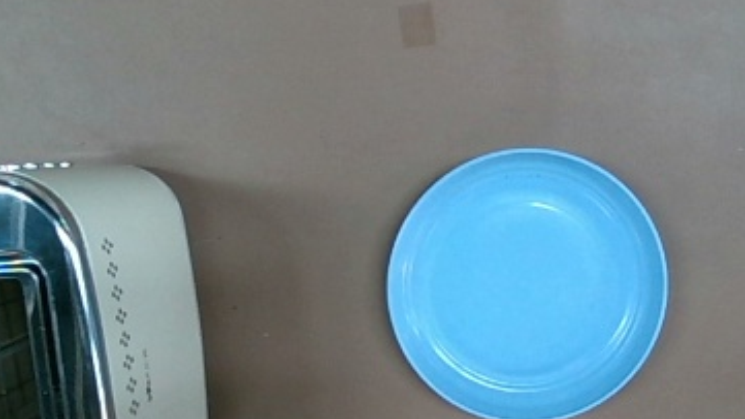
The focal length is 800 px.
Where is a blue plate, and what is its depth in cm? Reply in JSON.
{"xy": [529, 275], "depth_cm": 58.4}
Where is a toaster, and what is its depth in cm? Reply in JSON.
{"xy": [48, 269], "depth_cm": 40.5}
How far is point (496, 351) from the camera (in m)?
0.590
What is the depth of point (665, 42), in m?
0.568
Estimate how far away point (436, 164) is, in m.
0.579
